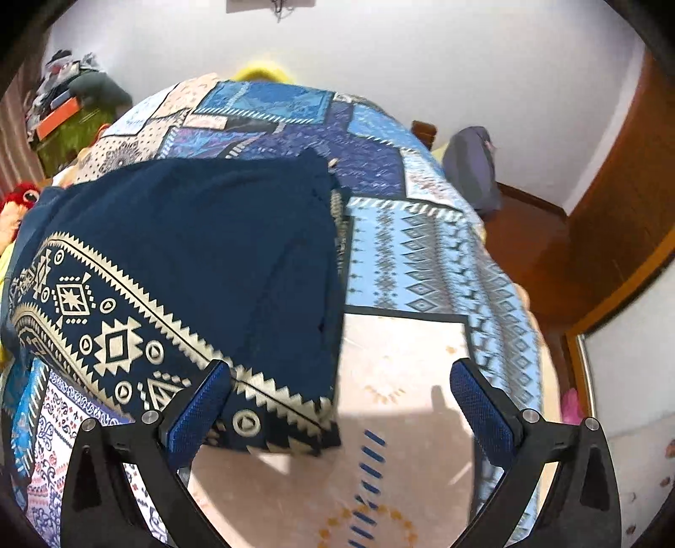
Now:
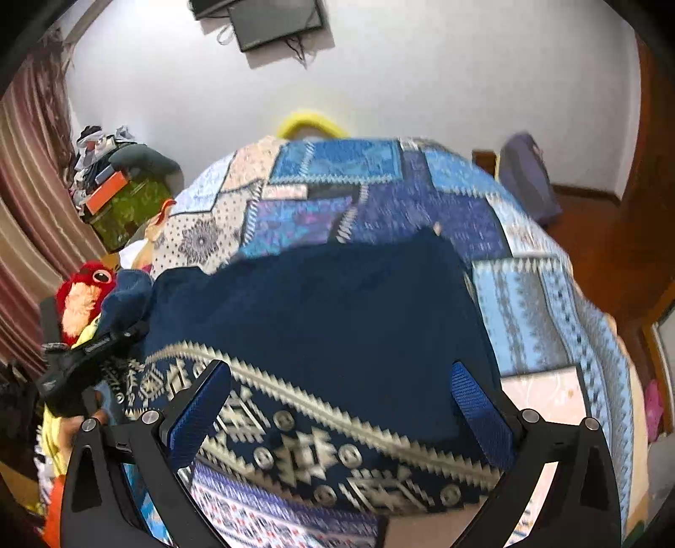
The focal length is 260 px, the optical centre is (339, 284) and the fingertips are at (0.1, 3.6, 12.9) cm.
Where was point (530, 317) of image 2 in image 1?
[413, 258]
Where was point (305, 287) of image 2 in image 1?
[167, 185]
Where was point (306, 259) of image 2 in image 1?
[180, 164]
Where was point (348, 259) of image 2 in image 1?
[216, 167]
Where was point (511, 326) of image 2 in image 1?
[384, 262]
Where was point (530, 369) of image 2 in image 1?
[397, 309]
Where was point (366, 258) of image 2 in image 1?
[234, 166]
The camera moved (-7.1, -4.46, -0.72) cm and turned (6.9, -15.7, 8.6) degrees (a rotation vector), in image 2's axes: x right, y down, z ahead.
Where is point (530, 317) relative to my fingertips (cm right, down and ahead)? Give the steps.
Same point in image 1: (413, 258)
Lens distortion: too large to triangulate
Depth by eye ≈ 20.6 cm
Right of the camera ≈ 19.1 cm
Down from the camera ≈ 3.2 cm
Offset = (right, down, depth) − fingertips = (19.1, 3.2, 20.6) − (0.1, 3.6, 12.9) = (19.0, -0.4, 7.7) cm
If I closed now, would that point be between the fingertips? no
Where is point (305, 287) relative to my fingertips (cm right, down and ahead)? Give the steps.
Same point in image 1: (167, 185)
Lens distortion: too large to triangulate
Depth by eye ≈ 22.0 cm
Right of the camera = (x − centre x) × depth / focal length = (305 − 339) × 22.0 / 260 = -2.9 cm
Down from the camera = (y − centre y) × depth / focal length = (287 − 284) × 22.0 / 260 = 0.3 cm
Offset = (right, down, depth) − fingertips = (-2.9, 0.3, 22.0) − (0.1, 3.6, 12.9) = (-3.0, -3.3, 9.1) cm
If I closed now, would that point be between the fingertips? no
